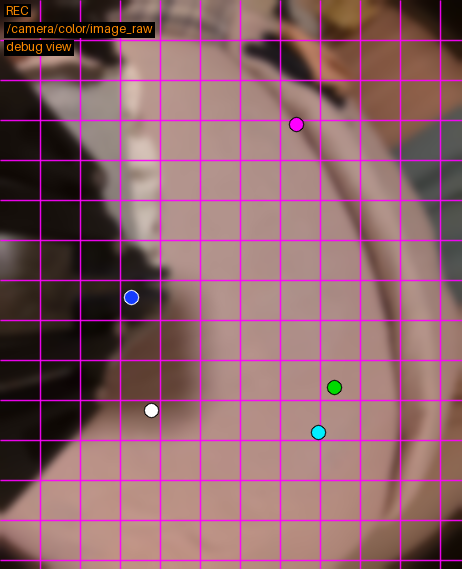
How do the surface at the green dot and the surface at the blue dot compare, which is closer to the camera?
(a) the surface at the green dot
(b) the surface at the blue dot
b

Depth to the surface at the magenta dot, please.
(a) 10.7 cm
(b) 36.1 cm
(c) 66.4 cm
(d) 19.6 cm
b

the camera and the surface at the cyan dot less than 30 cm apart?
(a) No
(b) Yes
b

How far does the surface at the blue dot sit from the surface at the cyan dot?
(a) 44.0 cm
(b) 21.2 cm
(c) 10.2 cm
b

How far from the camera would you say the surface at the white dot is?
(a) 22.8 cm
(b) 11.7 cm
b

